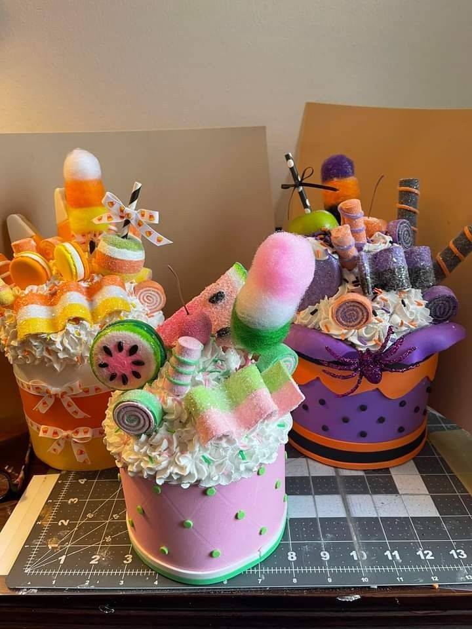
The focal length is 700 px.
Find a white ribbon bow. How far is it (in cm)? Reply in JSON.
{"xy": [132, 217], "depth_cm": 59.6}
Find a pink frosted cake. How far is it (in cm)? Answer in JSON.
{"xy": [208, 417], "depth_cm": 50.2}
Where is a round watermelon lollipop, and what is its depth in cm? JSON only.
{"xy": [126, 354], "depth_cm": 51.8}
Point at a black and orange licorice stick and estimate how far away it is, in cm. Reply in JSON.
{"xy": [409, 202], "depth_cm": 66.7}
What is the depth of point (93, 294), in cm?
61.4
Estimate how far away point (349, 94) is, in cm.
76.8
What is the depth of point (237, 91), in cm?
75.9
